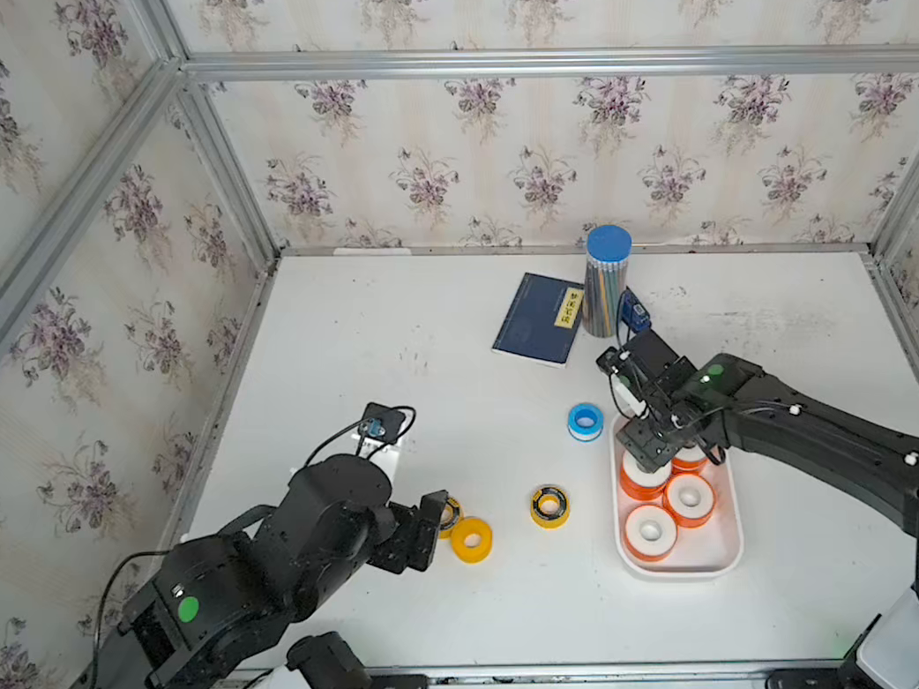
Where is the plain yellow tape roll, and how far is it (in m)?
(471, 539), 0.883 m
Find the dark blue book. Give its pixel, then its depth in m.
(541, 325), 1.107 m
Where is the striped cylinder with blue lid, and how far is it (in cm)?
(608, 246), 97.3 cm
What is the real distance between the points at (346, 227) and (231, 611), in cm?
90.6
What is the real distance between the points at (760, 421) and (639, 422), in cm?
23.5
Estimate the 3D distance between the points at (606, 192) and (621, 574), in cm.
66.2
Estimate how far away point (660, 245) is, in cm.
127.7
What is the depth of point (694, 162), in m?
1.146
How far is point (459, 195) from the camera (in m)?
1.180
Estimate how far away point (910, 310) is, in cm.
120.3
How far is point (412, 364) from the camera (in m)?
1.072
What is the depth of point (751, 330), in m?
1.115
